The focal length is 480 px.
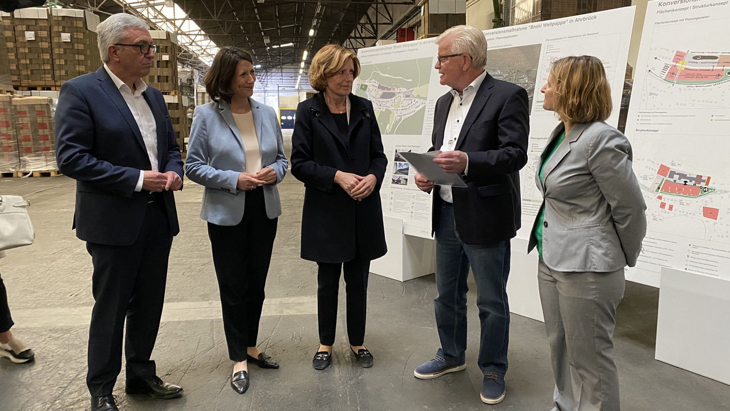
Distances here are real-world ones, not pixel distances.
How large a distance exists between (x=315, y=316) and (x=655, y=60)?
8.15ft

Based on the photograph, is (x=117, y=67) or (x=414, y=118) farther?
(x=414, y=118)

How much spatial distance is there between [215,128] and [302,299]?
66.7 inches

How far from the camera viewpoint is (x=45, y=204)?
6.77 m

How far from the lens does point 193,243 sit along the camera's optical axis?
5082mm

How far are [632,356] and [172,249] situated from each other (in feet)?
13.4

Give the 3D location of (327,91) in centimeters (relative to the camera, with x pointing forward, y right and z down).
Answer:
(229, -18, -54)

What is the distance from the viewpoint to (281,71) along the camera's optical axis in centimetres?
3381

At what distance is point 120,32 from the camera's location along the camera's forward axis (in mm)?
1863

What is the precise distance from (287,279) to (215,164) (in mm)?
1946

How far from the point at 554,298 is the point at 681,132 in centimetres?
131

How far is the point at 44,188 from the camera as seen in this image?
26.6 ft

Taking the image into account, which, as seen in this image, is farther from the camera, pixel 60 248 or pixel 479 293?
pixel 60 248

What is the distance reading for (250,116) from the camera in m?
2.31

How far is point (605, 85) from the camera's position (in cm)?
156

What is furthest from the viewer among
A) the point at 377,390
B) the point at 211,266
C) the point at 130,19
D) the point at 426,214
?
the point at 211,266

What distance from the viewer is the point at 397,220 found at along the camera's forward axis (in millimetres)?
3830

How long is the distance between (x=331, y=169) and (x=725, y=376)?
2.12m

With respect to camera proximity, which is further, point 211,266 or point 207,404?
point 211,266

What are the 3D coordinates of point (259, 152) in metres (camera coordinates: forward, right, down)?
(2.30, -0.51, -0.26)

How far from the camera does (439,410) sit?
211 centimetres

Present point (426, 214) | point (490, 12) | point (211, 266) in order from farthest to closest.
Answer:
1. point (490, 12)
2. point (211, 266)
3. point (426, 214)

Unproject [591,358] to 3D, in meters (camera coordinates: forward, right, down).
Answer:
(1.65, 0.78, 0.53)
